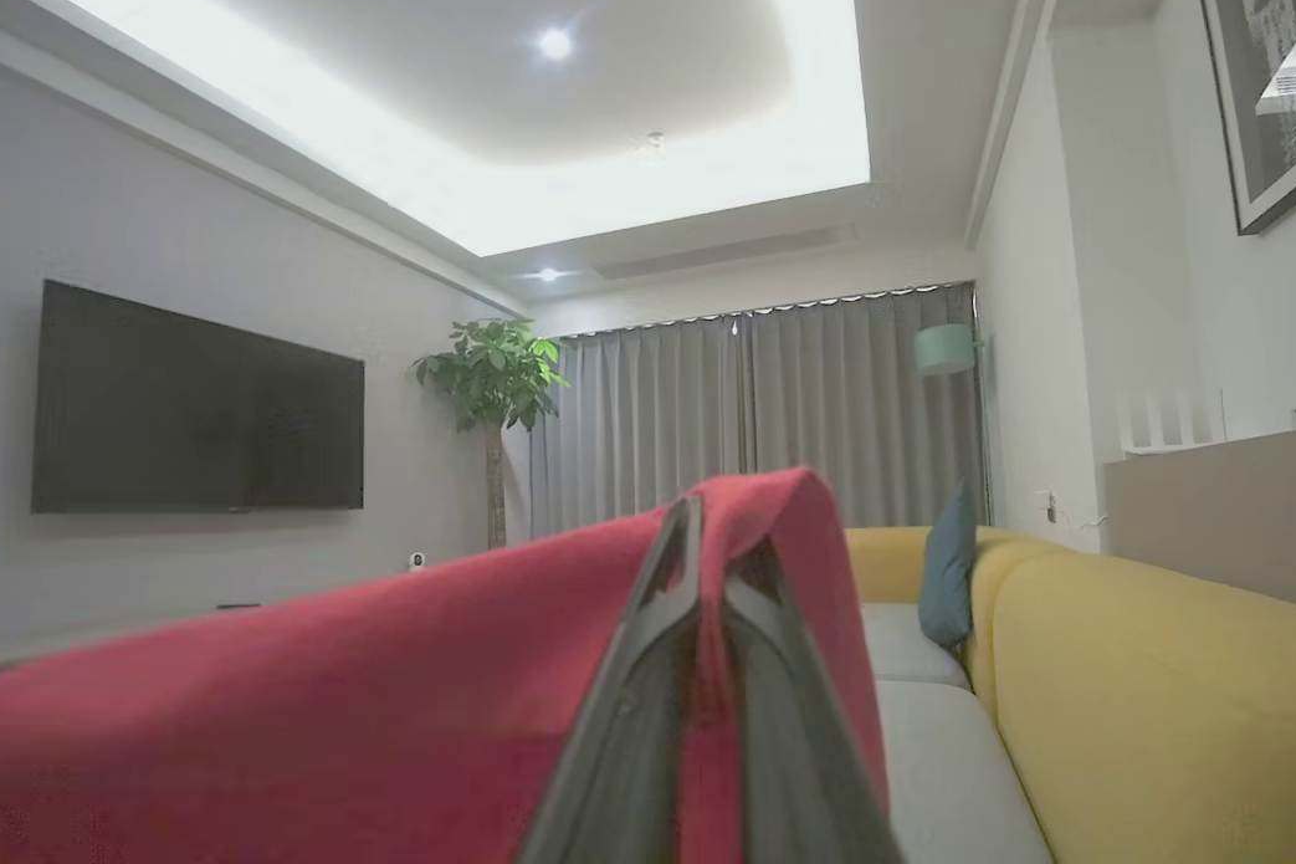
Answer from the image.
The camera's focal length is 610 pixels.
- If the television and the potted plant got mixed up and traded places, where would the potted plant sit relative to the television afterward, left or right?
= left
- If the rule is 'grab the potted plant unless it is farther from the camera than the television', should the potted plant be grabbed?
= no
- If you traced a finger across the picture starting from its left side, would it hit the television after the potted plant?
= no
